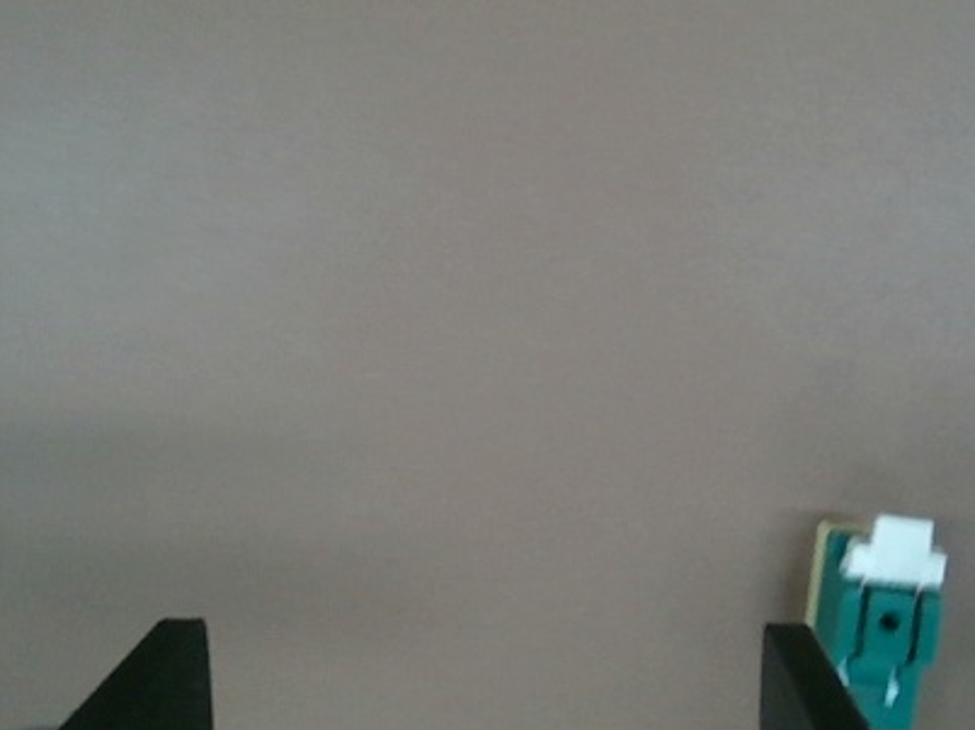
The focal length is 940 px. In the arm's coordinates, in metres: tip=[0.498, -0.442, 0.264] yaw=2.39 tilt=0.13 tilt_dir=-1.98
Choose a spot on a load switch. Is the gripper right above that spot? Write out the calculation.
Load switch: at (881, 614)
Where the gripper would land: (550, 475)
Error right in the picture ≈ 0.138 m
Error up in the picture ≈ -0.053 m
Picture right, in the arm's axes = (cos(yaw), sin(yaw)) = (cos(2.39), sin(2.39)) = (-0.731, 0.683)
Picture up, in the arm's axes = (-sin(yaw), cos(yaw)) = (-0.683, -0.731)
Move = error right × picture right + error up × picture up = 0.138 × (-0.731, 0.683) + (-0.053) × (-0.683, -0.731) = (-0.065, 0.133) m
Goal = tip + move = (0.498, -0.442) + (-0.065, 0.133) = (0.433, -0.309) m
Length of the move = √((-0.065)² + 0.133²) = 0.148 m
Lined up (within 0.02 m)? 0.148 ≥ 0.02, so no
